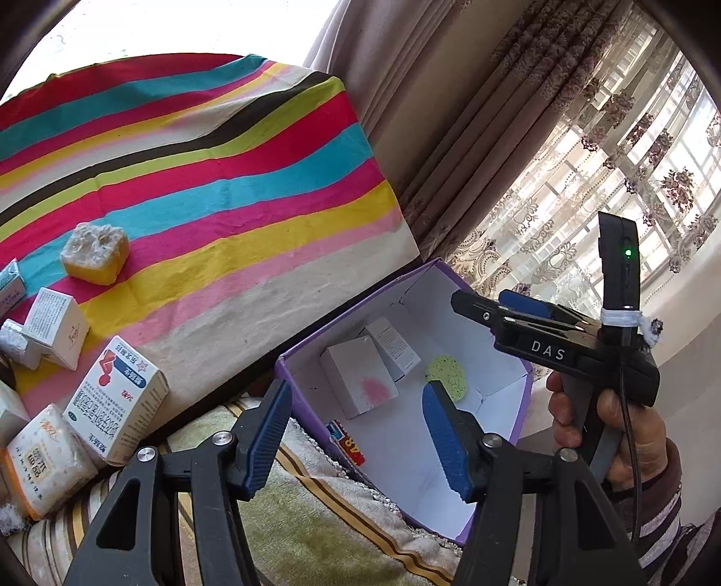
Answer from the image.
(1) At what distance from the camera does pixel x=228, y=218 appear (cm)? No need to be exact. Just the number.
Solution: 27
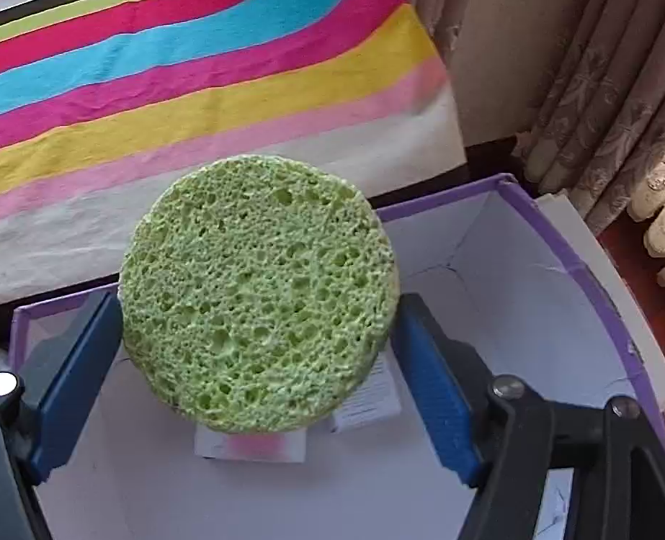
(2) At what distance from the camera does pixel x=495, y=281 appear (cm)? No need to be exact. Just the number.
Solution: 31
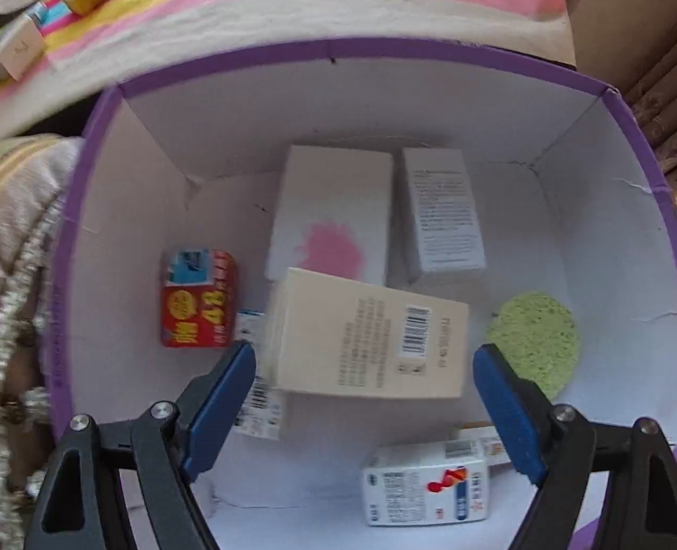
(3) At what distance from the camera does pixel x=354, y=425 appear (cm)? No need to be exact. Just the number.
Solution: 19
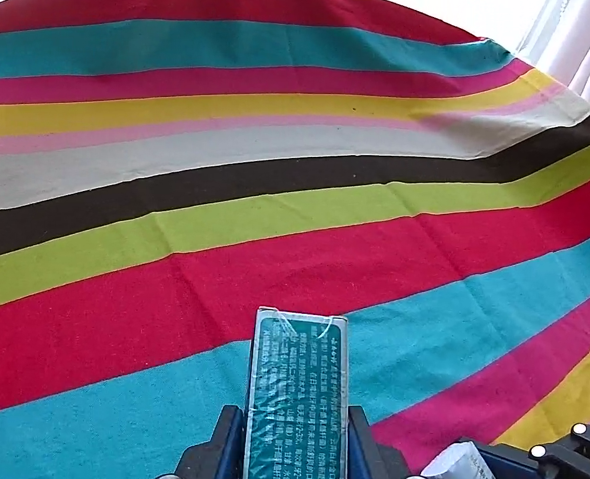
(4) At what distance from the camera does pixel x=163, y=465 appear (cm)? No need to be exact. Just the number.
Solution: 13
